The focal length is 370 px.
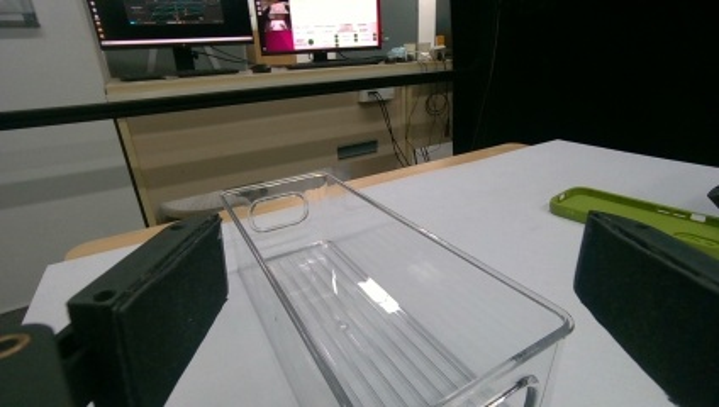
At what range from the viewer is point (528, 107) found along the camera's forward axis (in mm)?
1375

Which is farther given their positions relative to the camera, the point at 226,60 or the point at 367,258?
the point at 226,60

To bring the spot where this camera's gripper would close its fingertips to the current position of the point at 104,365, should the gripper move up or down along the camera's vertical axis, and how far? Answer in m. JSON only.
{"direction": "down", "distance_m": 0.018}

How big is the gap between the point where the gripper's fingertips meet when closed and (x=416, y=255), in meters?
0.128

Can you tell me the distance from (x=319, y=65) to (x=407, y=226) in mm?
1696

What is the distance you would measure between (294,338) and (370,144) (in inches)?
62.36

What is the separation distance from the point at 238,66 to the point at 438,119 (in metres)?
1.090

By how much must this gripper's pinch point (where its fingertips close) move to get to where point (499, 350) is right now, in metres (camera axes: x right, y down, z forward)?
(0.062, 0.068, 0.075)

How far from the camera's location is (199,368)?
23.1 centimetres

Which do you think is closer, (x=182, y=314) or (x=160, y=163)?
(x=182, y=314)

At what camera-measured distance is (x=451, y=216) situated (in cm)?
41.9

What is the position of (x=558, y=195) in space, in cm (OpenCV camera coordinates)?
(23.3, -0.9, 43.0)

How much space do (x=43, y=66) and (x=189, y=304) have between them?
136.0cm

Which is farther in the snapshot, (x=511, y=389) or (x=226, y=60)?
(x=226, y=60)

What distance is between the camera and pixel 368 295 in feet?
0.945

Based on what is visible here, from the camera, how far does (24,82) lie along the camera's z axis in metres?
1.028

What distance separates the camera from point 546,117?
4.287ft

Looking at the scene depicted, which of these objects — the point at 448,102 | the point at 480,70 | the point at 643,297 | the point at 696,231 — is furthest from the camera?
the point at 448,102

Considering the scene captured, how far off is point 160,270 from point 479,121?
159.4cm

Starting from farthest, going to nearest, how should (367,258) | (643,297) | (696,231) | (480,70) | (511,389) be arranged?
(480,70), (696,231), (367,258), (511,389), (643,297)

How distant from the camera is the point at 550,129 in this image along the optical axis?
4.281ft

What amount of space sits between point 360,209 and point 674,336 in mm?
237

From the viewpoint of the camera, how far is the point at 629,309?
0.073 metres

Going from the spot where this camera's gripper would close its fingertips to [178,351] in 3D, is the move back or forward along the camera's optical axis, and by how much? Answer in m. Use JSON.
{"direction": "back", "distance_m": 0.042}

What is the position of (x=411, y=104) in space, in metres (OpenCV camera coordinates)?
(0.237, -0.463, 1.724)

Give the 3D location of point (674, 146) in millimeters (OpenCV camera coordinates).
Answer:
(822, -148, 956)

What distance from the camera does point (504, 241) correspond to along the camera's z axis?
14.20 inches
